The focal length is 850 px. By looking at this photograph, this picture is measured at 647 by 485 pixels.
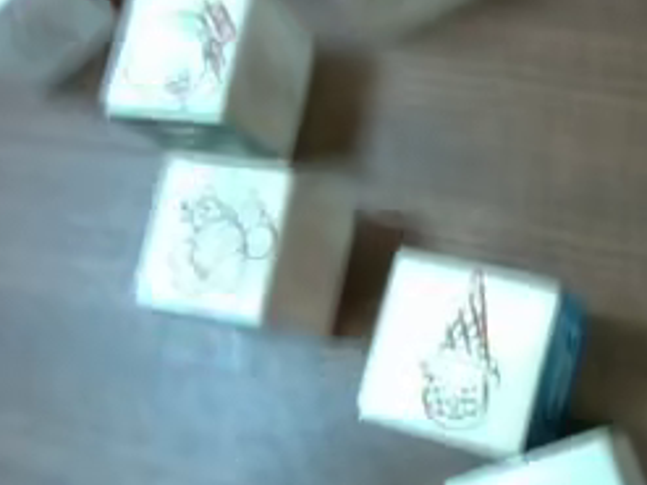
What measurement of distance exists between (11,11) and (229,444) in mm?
114

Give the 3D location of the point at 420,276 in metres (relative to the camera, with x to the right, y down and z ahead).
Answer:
(0.018, 0.006, 0.150)

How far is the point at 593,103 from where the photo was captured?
176 millimetres

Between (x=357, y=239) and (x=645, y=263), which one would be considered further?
(x=357, y=239)

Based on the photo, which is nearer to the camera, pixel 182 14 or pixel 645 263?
pixel 645 263

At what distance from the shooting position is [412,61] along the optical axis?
19.7 cm

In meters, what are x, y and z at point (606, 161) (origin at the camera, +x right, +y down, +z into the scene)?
(0.059, -0.017, 0.171)

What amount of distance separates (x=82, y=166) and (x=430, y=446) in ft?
0.383

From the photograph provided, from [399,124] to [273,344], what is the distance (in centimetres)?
5.7

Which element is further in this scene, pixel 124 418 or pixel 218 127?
pixel 124 418

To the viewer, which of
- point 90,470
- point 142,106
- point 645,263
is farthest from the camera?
point 90,470

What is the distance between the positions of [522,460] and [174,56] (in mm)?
109

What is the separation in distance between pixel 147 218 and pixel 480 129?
8.5 centimetres

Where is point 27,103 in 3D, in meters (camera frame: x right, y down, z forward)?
(-0.076, -0.037, 0.243)

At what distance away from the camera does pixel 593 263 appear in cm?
16.8

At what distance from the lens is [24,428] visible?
21.7 cm

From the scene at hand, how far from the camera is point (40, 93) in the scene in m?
0.242

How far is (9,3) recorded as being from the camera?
21.5 cm

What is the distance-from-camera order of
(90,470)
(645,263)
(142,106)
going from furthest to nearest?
(90,470), (142,106), (645,263)

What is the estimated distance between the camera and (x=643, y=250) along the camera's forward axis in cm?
16.4

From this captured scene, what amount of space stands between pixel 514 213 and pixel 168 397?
3.52 inches

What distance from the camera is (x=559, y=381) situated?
0.499 ft

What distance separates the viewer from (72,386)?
21.5cm
